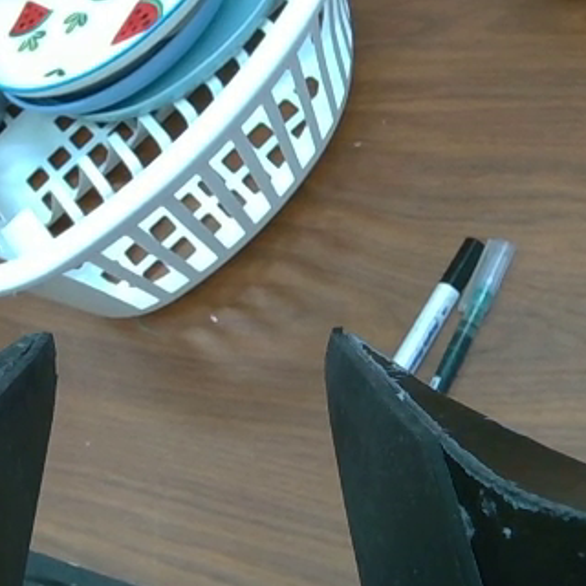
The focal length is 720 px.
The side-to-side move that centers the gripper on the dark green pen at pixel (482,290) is 6.2 inches to the right.
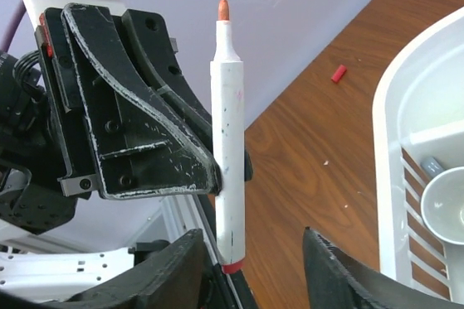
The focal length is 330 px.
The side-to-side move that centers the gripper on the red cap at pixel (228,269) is 0.4 inches to the left.
